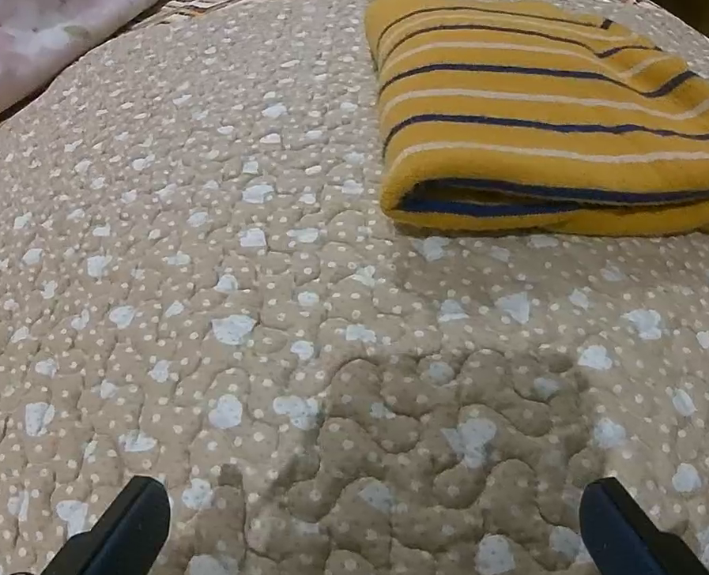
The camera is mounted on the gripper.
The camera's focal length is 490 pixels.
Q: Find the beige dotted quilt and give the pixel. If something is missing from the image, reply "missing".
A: <224, 362>
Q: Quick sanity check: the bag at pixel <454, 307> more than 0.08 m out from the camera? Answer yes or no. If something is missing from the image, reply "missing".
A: missing
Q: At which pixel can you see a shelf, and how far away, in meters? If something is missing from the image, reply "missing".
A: missing
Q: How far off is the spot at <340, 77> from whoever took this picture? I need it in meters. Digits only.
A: 0.350
